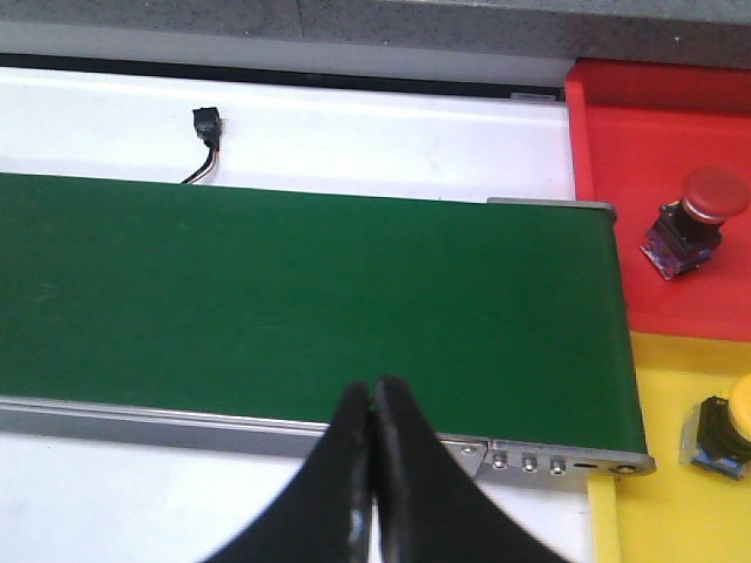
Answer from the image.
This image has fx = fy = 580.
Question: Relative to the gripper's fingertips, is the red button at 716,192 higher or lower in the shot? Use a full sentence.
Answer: The red button at 716,192 is higher in the shot.

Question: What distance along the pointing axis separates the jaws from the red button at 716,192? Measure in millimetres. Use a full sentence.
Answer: Looking down the gripper's axis, the fingertips are behind the red button at 716,192 by 247 mm.

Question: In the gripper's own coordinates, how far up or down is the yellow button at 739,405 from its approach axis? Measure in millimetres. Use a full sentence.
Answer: The up/down offset of the yellow button at 739,405 from the tool axis, in the gripper's own frame, is 92 mm down.

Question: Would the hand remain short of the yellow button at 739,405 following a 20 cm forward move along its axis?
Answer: No.

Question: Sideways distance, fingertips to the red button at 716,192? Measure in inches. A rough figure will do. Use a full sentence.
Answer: The sideways correction needed to align the end effector with the red button at 716,192 is 8 in to the right.

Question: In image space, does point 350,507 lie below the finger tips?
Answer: Yes.

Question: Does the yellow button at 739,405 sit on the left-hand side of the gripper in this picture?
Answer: No.

